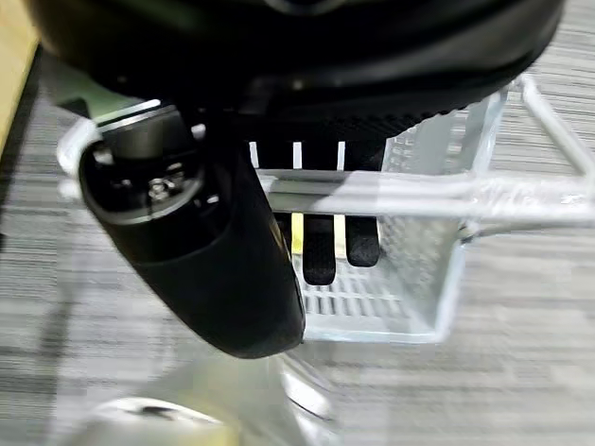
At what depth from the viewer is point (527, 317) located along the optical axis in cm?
62.4

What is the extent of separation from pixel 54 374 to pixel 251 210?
2.485 feet

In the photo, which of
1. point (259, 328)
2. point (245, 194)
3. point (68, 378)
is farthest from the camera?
point (68, 378)

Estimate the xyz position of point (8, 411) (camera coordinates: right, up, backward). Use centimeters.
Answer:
(-57.6, -37.5, -53.8)

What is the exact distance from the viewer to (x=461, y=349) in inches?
23.60

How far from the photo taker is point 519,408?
563 millimetres

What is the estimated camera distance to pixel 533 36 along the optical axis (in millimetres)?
50

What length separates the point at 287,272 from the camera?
0.087 meters

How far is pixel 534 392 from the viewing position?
57.4cm

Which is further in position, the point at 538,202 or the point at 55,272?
the point at 55,272

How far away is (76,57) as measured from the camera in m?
0.047

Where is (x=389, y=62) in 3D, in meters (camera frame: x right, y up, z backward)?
(0.015, 0.027, -0.049)

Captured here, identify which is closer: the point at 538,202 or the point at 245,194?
the point at 245,194

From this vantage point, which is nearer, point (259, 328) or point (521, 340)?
point (259, 328)

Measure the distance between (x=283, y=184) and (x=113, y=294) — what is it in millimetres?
669

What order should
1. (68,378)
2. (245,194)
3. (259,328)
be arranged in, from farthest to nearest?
(68,378)
(259,328)
(245,194)

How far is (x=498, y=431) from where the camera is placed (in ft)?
1.799

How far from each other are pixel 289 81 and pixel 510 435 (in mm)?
794

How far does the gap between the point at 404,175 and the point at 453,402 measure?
0.655m

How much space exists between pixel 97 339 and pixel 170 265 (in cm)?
69.5

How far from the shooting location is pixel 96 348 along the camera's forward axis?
581 mm

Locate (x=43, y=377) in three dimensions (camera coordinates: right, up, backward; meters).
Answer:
(-0.513, -0.313, -0.561)

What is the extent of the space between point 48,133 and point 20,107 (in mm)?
80
